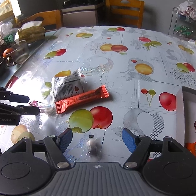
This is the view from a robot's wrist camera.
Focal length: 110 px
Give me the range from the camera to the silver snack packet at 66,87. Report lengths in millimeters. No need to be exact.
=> About 265 mm.
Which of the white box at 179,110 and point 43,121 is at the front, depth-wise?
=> Pretty sure it's the white box at 179,110.
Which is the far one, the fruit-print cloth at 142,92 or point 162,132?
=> Looks like the fruit-print cloth at 142,92.
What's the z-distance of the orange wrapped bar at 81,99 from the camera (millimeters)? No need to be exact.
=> It's 251 mm away.
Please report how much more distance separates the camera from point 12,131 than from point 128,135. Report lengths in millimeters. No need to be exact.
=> It's 117 mm farther away.
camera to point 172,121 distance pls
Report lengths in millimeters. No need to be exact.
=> Point 172,121 sits about 213 mm away.
